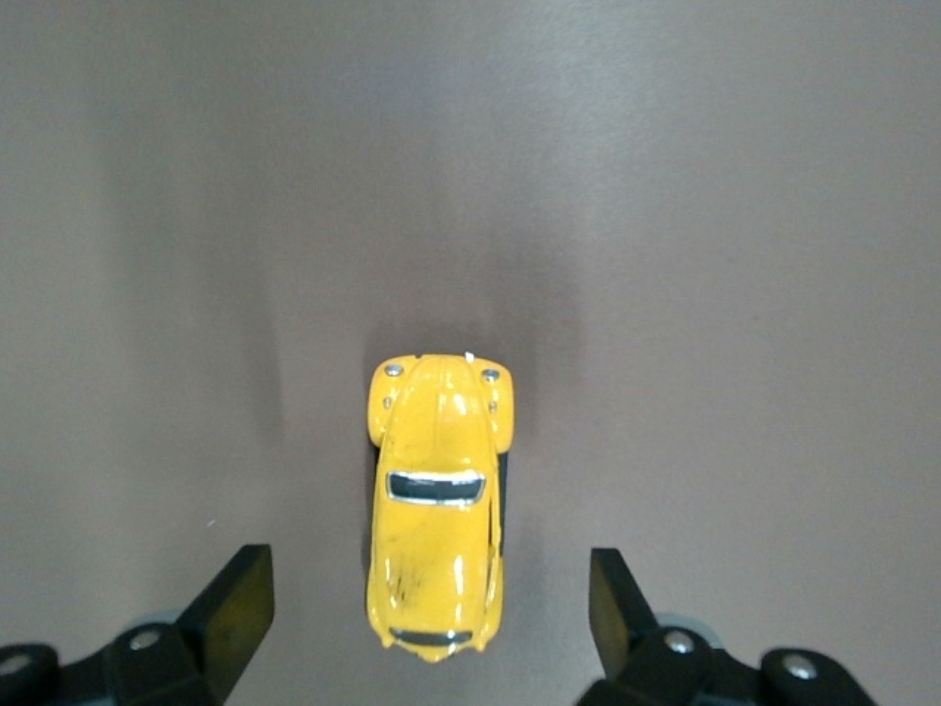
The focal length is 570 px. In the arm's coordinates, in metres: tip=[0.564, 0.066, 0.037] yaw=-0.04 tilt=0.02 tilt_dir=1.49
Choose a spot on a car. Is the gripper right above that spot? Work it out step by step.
Car: at (434, 508)
Where the gripper would land: (437, 554)
Error right in the picture: about -0.001 m
Error up in the picture: about 0.014 m
Picture right, in the arm's axes = (cos(yaw), sin(yaw)) = (cos(-0.04), sin(-0.04)) = (0.999, -0.040)
Picture up, in the arm's axes = (-sin(yaw), cos(yaw)) = (0.040, 0.999)
Move = error right * picture right + error up * picture up = -0.001 * (0.999, -0.040) + 0.014 * (0.040, 0.999) = (0.000, 0.014) m
Target = tip + move = (0.564, 0.066) + (0.000, 0.014) = (0.564, 0.080) m
Distance to move = sqrt(0.000^2 + 0.014^2) = 0.014 m
Lined up (within 0.02 m)? 0.014 < 0.02, so yes
